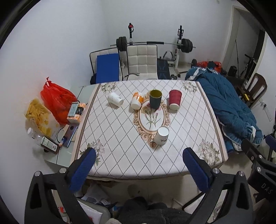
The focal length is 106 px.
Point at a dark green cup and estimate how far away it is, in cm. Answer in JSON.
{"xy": [155, 99], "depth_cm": 57.6}
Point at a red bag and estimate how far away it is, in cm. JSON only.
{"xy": [56, 98], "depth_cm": 53.8}
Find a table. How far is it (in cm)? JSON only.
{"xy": [121, 155], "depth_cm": 49.8}
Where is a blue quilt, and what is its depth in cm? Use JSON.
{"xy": [229, 107], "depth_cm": 101.1}
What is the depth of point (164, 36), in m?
1.74
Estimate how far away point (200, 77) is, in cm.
151.9
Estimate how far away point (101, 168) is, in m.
0.46
